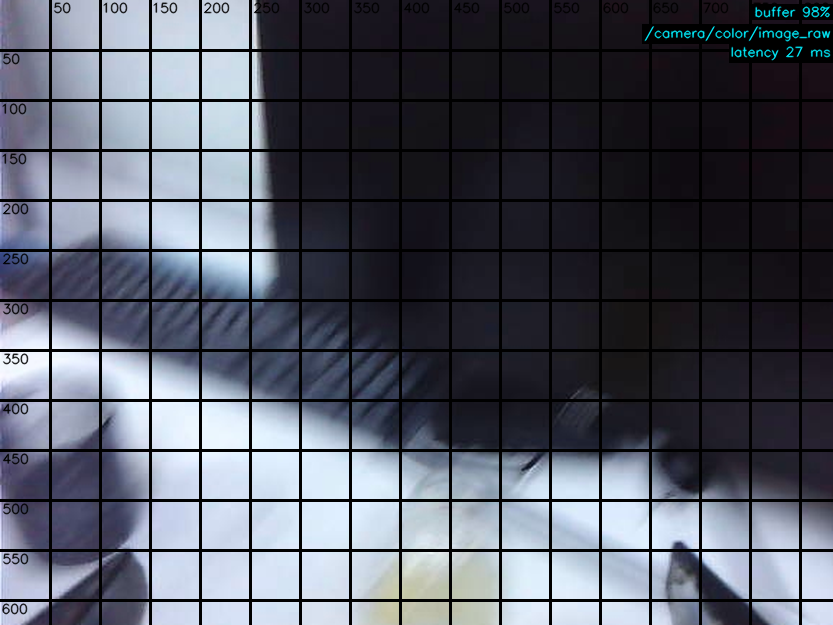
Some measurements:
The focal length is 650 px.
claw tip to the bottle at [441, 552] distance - 14.6 inches.
